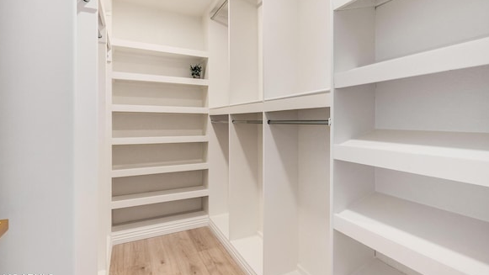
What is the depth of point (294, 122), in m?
1.57
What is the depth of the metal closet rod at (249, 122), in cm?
219.5
